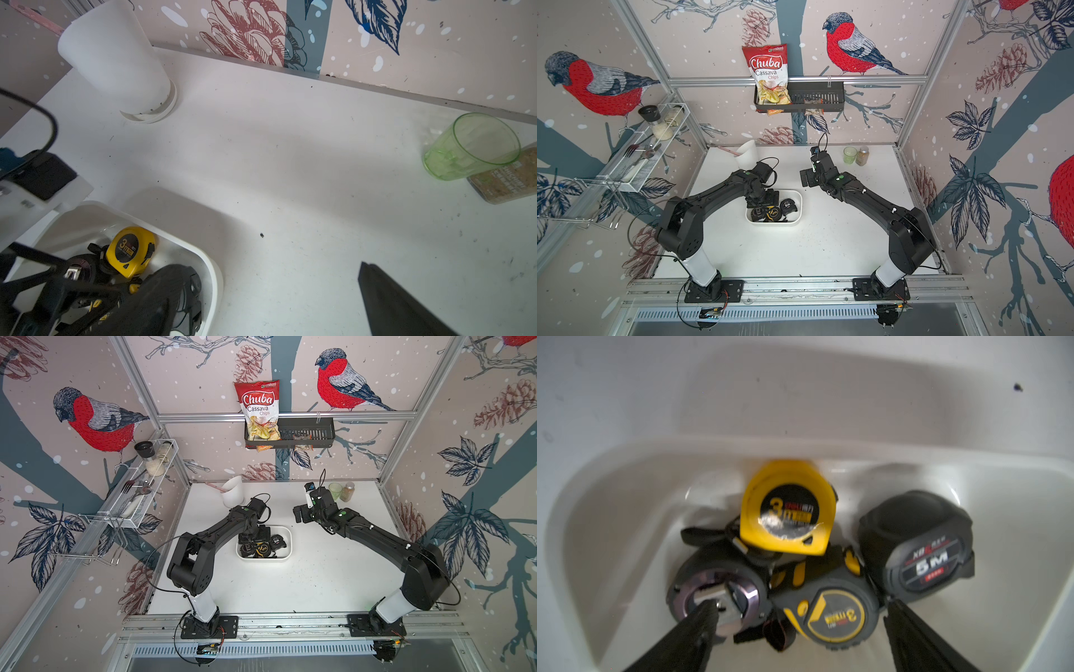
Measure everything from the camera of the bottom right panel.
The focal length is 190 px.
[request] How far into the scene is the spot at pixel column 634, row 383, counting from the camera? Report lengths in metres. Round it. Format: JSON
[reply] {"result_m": 0.11}
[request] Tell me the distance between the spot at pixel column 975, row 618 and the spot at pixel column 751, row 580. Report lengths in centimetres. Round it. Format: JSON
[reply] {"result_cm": 17}
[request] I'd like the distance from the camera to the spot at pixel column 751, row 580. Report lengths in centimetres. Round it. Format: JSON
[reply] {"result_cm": 11}
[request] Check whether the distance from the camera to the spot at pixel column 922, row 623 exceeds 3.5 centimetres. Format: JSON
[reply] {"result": true}
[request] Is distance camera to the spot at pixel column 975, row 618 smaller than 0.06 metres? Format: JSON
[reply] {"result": false}
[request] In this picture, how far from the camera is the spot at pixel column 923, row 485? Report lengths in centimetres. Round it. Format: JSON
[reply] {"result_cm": 15}
